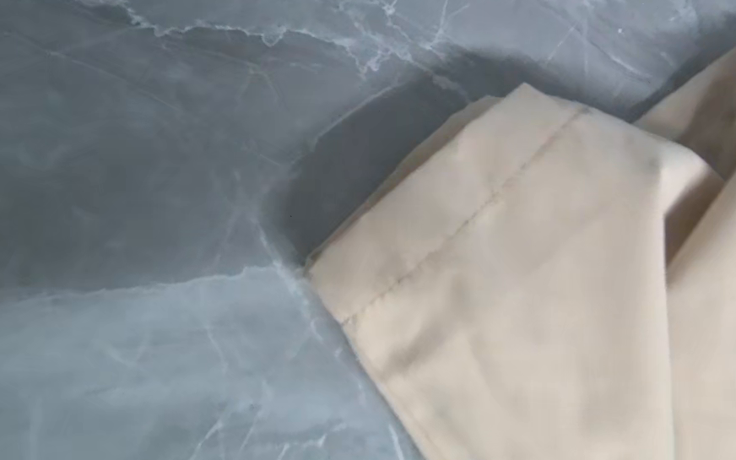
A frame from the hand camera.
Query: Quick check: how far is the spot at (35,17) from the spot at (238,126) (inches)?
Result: It comes to 2.6 inches.
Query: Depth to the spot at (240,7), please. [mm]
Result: Roughly 204 millimetres from the viewpoint.
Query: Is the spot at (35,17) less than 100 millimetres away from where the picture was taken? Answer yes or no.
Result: no
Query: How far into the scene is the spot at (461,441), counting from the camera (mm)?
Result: The depth is 185 millimetres.
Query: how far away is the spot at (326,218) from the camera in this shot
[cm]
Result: About 20.3 centimetres.
